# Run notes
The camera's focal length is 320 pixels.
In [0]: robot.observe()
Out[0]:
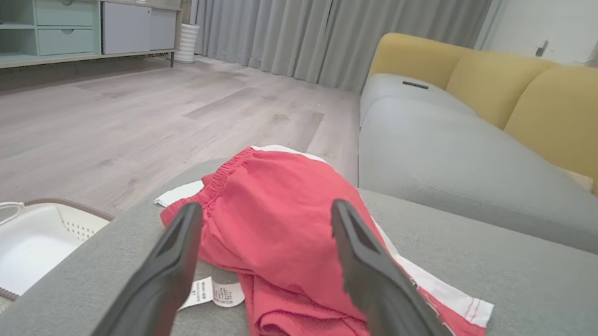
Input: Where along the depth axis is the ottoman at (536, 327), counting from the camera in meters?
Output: 0.30
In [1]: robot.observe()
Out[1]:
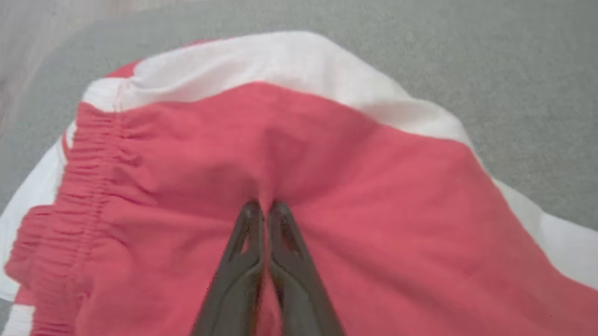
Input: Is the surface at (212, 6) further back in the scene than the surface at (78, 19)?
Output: No
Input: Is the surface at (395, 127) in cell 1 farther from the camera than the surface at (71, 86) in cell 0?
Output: No
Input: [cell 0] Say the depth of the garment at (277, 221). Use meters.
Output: 0.26
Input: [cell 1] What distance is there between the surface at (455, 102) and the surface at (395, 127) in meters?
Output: 0.09
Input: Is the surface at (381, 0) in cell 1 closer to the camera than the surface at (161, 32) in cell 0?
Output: Yes
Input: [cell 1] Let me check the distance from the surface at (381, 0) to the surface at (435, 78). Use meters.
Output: 0.09
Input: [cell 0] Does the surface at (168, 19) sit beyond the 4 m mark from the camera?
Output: No
